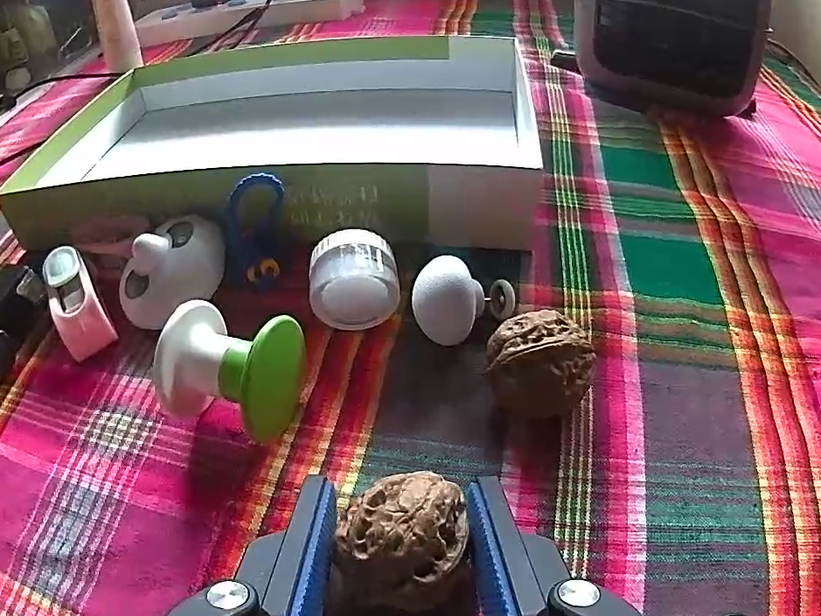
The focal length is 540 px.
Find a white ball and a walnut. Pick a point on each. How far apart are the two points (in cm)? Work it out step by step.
White ball: pixel (445, 297), depth ≈ 14.9 cm
Walnut: pixel (401, 537), depth ≈ 9.8 cm
Difference in the image plane ≈ 5.2 cm
Depth difference = 14.9 - 9.8 = 5.1 cm
Straight-line distance = √(difference in the image plane² + depth difference²) = √(5.2² + 5.1²) = 7.3 cm
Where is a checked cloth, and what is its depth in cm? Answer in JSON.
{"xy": [810, 435], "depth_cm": 13.0}
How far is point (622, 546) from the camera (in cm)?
11.8
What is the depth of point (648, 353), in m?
0.155
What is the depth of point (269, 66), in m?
0.278
